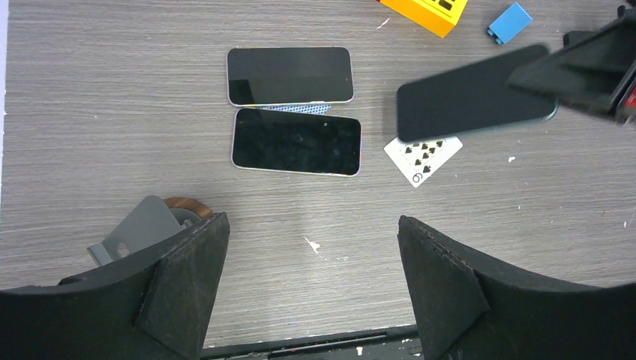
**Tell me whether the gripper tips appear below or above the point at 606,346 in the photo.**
In the photo, the gripper tips are above the point at 606,346.

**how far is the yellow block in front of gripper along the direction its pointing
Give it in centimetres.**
Depth-wise, along the approach, the yellow block lies in front of the fingers by 32.5 cm.

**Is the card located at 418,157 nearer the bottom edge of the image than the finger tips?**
No.

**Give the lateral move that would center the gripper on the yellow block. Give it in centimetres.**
Laterally, the yellow block lies away from the gripper tips by 14.8 cm right.

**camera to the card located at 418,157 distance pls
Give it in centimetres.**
The camera sees the card located at 418,157 at a depth of 40.0 cm.

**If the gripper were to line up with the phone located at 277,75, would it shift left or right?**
To grasp the phone located at 277,75, the jaws have to slide left.

